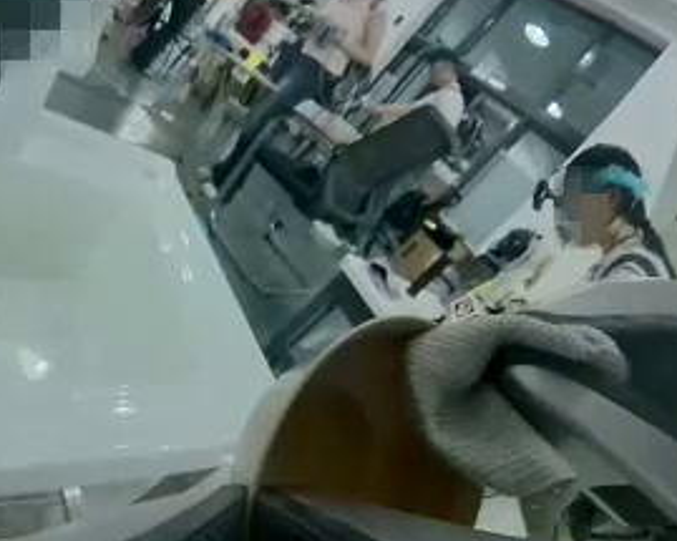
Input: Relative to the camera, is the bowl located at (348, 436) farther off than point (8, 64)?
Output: nope
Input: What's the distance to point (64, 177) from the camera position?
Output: 38.9 centimeters
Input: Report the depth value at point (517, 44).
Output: 506.7 centimeters
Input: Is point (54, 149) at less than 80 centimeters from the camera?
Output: yep
